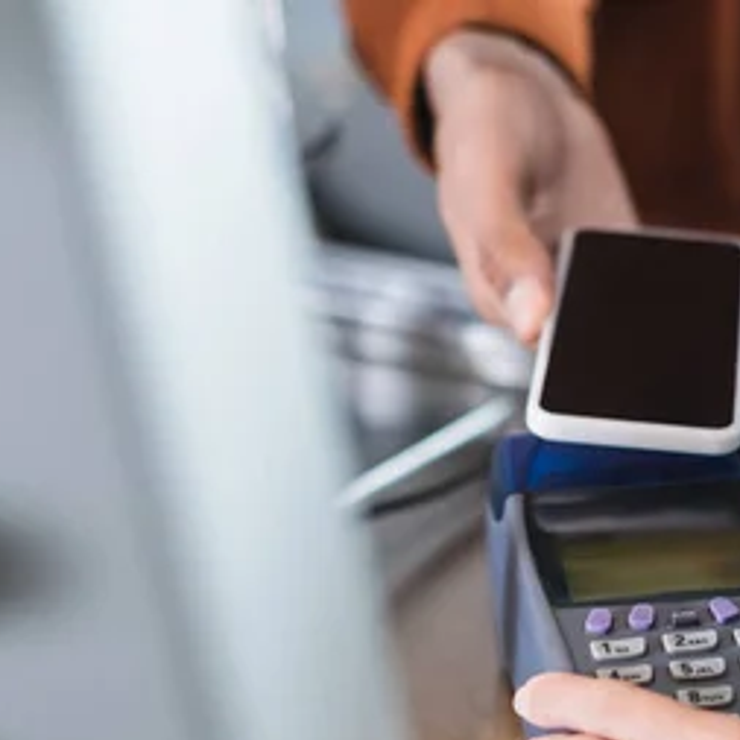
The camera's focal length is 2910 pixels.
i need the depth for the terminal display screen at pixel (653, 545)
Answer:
Approximately 84.5 centimeters.
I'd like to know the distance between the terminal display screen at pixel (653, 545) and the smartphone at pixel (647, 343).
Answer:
I get 9.0 centimeters.
